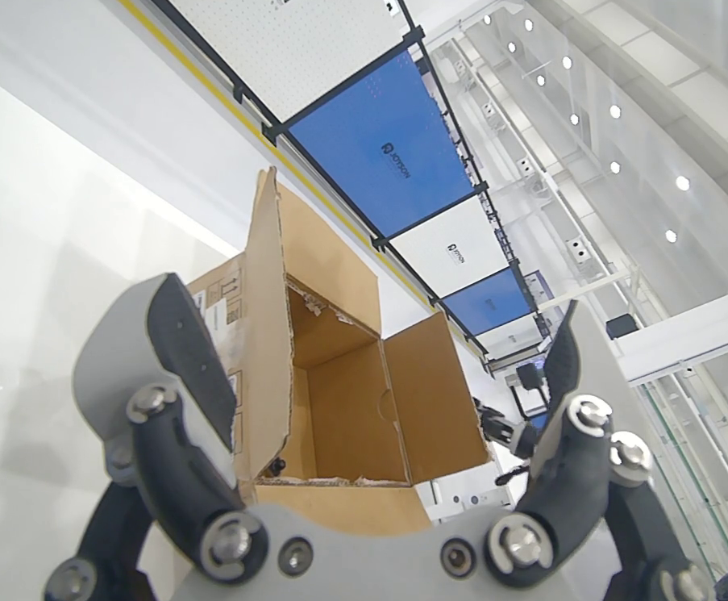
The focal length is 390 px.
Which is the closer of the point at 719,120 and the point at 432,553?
the point at 432,553

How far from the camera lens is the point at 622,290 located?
614.3cm

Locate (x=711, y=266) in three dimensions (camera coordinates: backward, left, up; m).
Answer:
(-5.107, -4.929, 0.471)

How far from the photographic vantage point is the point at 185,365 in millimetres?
92

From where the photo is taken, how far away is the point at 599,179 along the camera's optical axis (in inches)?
251.34

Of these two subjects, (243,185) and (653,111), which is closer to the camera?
(243,185)

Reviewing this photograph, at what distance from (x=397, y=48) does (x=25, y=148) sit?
2.406 metres

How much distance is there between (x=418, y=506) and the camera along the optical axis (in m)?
0.495

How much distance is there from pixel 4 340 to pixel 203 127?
1973 mm

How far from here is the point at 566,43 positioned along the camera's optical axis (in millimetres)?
5703

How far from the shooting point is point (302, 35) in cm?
215.6

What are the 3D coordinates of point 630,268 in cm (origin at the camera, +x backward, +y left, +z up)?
(-598.1, -428.6, 51.5)

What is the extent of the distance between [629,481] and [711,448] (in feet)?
26.550

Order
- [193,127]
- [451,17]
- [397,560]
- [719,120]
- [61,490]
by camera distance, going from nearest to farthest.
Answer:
[397,560] → [61,490] → [193,127] → [719,120] → [451,17]

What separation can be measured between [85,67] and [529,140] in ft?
22.896

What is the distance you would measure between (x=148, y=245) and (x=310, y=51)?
223.6 centimetres

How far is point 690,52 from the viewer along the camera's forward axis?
164.11 inches

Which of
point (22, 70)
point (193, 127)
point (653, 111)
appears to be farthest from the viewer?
point (653, 111)

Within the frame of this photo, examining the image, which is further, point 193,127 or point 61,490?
point 193,127

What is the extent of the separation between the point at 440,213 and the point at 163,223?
3296 mm

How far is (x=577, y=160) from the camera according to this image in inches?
257.94

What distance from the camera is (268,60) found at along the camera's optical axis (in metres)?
2.248

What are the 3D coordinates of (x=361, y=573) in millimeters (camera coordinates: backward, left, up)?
(-57, 0, -41)
